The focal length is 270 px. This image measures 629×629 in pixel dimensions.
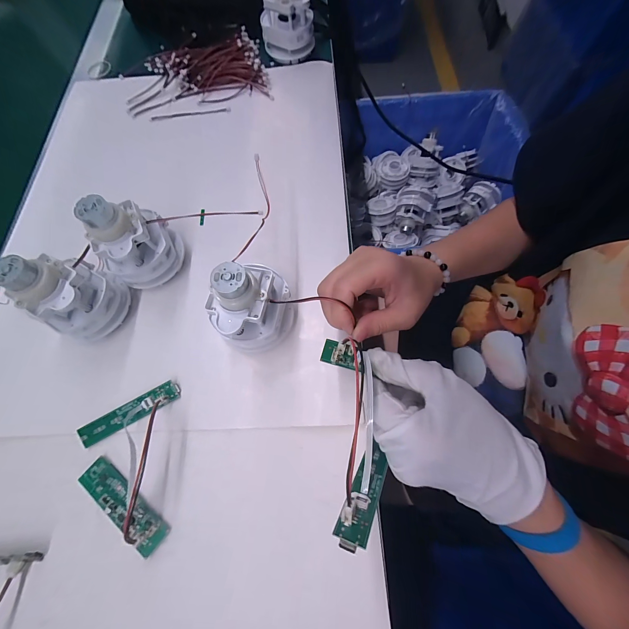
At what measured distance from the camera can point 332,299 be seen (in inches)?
7.31

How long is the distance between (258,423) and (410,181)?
0.653 meters

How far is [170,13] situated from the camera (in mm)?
398

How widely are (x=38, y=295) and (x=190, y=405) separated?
0.140 metres

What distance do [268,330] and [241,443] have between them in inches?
3.78

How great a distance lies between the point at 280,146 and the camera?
1.194ft

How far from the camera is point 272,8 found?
13.59 inches

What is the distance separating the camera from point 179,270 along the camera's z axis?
28.1 cm

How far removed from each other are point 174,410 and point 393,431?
18.2 cm

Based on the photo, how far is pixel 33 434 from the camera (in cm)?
23.2

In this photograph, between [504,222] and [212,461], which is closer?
[212,461]

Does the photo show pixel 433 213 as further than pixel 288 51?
Yes

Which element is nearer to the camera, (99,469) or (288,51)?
(99,469)

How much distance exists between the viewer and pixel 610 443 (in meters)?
0.196

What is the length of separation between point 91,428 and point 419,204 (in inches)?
23.46

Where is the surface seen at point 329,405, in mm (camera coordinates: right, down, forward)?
(12, 75, 227)

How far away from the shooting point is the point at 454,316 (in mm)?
377

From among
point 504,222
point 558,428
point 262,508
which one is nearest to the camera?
point 262,508

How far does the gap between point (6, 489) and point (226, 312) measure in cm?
23.1

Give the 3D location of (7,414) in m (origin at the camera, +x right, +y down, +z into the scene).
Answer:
(-0.268, 0.088, 0.238)

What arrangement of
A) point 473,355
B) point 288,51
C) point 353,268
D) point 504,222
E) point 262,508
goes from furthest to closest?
1. point 288,51
2. point 473,355
3. point 504,222
4. point 262,508
5. point 353,268

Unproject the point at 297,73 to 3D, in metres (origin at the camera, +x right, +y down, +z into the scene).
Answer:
(-0.024, -0.340, 0.385)

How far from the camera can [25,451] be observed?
0.228 m
